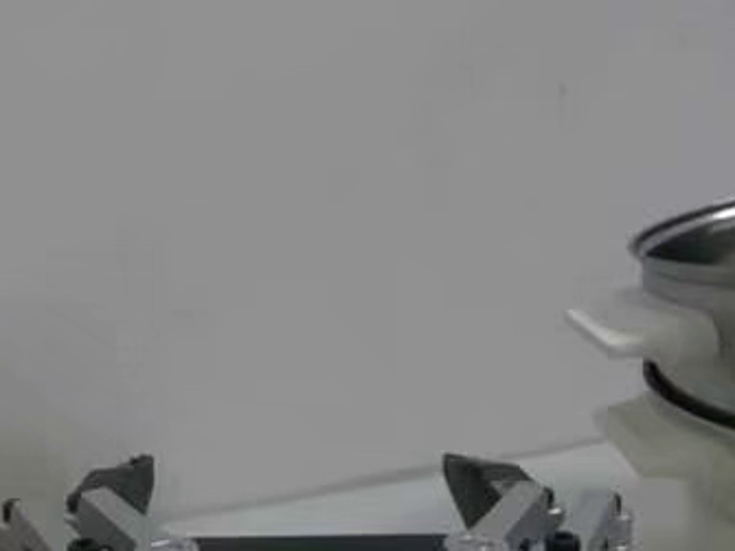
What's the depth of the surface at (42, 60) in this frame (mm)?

The depth is 631 millimetres.

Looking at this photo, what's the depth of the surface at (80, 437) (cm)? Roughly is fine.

Around 68 centimetres.

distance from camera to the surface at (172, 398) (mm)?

681 millimetres, roughly.

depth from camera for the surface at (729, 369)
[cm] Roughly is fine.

Estimated at 34 centimetres.

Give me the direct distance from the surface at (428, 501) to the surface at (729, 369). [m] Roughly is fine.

Around 0.36 metres, point to point.

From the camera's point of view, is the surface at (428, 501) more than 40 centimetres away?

yes

